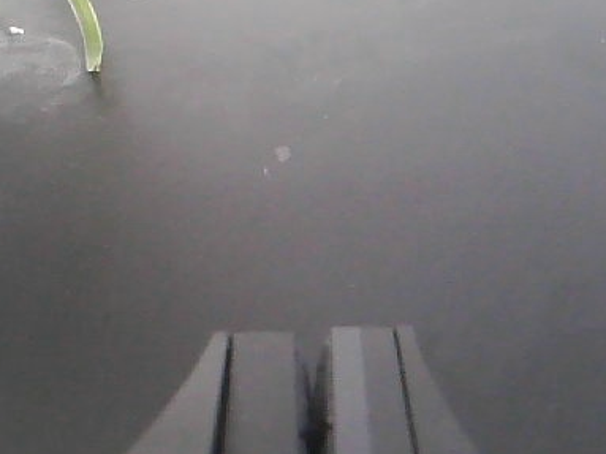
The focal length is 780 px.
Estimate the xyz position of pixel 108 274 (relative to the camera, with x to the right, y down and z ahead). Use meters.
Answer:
(-0.084, 0.021, 0.343)

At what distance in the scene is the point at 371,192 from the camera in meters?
0.363

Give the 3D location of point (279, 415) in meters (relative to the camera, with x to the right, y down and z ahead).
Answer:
(-0.003, 0.024, 0.101)

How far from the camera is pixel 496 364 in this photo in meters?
0.276

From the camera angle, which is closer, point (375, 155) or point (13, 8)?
point (375, 155)

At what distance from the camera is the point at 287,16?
530mm

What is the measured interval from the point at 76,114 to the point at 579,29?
30.1cm

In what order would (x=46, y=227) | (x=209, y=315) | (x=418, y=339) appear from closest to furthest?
(x=418, y=339)
(x=209, y=315)
(x=46, y=227)

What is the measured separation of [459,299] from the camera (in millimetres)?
303

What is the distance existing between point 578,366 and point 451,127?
158 millimetres

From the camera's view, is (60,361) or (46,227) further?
(46,227)

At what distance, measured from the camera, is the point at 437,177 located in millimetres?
364

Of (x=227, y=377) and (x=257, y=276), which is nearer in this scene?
(x=227, y=377)

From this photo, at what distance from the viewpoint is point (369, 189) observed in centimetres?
36.4

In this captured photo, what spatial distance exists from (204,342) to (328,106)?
0.174 metres

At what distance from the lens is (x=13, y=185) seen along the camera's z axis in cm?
40.8

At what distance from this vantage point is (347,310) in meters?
0.307

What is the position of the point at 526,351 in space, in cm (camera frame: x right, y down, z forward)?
(7.9, 4.4, 27.9)

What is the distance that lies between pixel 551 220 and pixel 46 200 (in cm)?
24.1

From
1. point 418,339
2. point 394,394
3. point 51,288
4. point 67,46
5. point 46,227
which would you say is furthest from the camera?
point 67,46

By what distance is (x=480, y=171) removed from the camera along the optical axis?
364mm

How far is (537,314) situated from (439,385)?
1.91 inches

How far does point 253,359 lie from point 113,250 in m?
0.256
